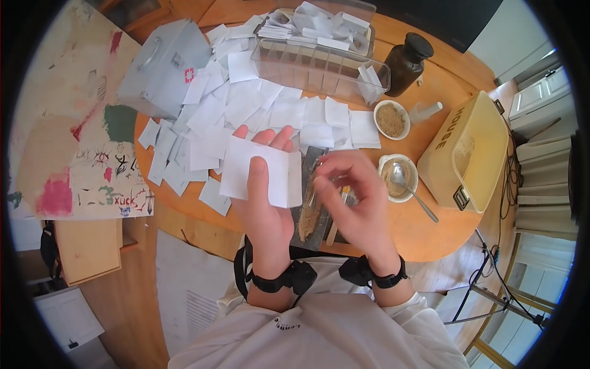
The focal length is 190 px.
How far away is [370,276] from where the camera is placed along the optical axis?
238 mm

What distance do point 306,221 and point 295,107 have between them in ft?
0.744

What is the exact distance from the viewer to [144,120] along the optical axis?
1.336 ft

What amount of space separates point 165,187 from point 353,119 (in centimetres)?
47.6

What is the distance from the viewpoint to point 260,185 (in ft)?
0.512

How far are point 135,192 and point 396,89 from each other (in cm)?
136.4

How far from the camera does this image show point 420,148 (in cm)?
38.3

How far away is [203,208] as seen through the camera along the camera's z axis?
0.387 m

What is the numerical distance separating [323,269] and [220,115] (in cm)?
40.5

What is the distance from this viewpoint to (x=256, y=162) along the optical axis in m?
0.153

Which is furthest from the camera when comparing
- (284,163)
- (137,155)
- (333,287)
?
(137,155)

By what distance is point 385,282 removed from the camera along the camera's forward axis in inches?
8.62

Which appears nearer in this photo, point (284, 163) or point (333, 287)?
point (284, 163)

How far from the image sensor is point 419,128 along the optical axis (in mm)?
386

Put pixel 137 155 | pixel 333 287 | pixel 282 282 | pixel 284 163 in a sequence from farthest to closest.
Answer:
pixel 137 155
pixel 333 287
pixel 282 282
pixel 284 163

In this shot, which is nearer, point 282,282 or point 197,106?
point 282,282

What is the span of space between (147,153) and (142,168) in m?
0.045

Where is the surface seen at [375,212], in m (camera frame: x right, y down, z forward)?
(0.084, 0.036, 0.182)

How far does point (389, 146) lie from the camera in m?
0.377

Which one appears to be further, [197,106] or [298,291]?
[197,106]

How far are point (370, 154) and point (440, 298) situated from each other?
1331mm

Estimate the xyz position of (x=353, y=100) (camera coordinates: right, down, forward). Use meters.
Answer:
(0.137, -0.179, 0.395)

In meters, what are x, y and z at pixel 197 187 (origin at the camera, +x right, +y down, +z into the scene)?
(-0.218, 0.021, 0.387)
